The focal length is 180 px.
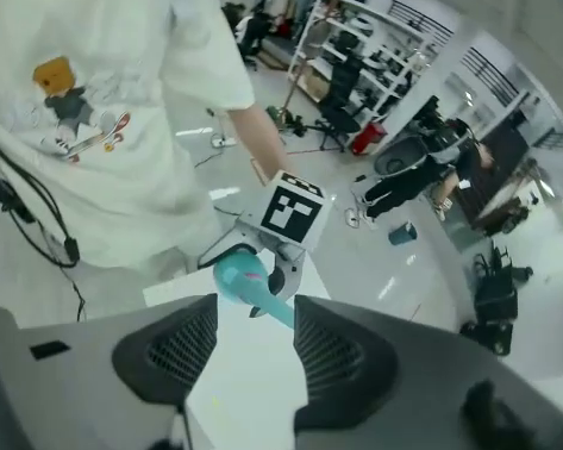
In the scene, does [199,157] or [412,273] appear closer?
[199,157]

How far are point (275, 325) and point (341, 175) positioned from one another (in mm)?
2156

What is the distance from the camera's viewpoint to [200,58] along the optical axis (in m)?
0.196

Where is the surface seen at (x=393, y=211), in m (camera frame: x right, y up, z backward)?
(1.647, 0.179, -2.479)

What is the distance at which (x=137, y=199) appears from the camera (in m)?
0.257

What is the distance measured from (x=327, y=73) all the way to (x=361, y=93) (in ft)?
2.233

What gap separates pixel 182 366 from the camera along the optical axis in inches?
2.64

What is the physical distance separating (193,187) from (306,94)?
3505mm

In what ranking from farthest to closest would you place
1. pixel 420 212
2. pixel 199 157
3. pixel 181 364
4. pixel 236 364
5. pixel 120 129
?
pixel 420 212 → pixel 199 157 → pixel 236 364 → pixel 120 129 → pixel 181 364

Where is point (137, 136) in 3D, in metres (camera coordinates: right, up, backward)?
(-0.215, 0.134, -0.200)

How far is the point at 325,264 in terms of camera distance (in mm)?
1704

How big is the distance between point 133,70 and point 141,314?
10.79 inches

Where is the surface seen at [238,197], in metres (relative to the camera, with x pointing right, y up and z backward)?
(-0.387, 0.254, -1.582)

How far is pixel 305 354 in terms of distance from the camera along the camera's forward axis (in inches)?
4.03

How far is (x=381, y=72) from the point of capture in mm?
2031

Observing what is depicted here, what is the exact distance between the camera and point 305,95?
2.873 m

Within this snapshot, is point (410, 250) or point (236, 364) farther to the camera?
point (410, 250)

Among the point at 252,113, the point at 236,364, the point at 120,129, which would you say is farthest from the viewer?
the point at 236,364

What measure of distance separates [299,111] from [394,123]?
5.138 ft

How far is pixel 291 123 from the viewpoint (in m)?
2.195

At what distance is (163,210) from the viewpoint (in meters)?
0.327

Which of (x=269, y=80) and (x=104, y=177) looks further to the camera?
(x=269, y=80)

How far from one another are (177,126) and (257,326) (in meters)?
2.029
